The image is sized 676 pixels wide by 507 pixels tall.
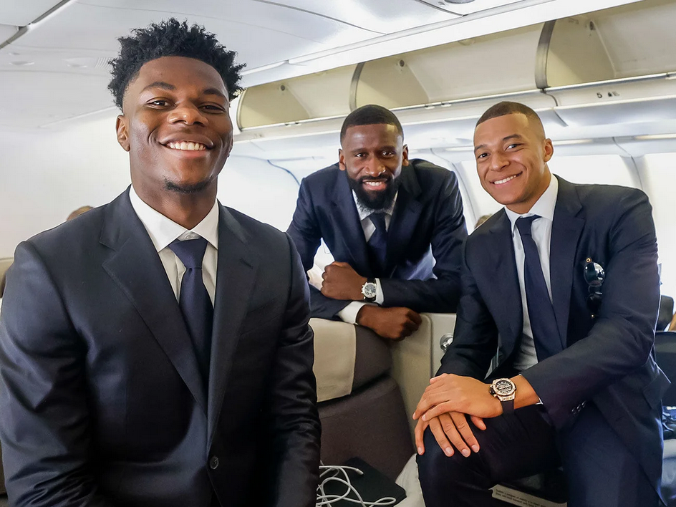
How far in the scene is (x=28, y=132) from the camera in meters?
6.72

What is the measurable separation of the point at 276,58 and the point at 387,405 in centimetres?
246

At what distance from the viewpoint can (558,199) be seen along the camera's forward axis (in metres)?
2.21

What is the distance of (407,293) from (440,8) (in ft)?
4.64

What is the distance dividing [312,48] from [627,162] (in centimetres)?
408

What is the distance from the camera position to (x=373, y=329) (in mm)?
2560

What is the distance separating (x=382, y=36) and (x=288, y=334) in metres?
2.27

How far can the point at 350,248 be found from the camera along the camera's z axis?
307cm

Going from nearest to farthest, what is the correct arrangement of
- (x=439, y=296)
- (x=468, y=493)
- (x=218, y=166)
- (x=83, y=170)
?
(x=218, y=166)
(x=468, y=493)
(x=439, y=296)
(x=83, y=170)

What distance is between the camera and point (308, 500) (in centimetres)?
155

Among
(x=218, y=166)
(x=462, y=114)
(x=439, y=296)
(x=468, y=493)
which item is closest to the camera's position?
(x=218, y=166)

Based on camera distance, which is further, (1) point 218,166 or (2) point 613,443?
(2) point 613,443

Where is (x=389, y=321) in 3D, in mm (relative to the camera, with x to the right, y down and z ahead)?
(236, 312, 2528)

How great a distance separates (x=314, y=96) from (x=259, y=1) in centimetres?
414

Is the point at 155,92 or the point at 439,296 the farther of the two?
the point at 439,296

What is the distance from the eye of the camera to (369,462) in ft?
7.93

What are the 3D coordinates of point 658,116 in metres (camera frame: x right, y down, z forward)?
(2.35, -1.01, 4.02)

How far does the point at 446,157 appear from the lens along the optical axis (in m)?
7.13

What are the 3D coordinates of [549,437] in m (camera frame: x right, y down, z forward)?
(0.80, 0.70, 2.08)

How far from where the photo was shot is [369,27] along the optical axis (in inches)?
121

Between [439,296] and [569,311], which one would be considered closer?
[569,311]

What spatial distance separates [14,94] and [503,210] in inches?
165

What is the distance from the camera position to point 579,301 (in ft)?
6.84
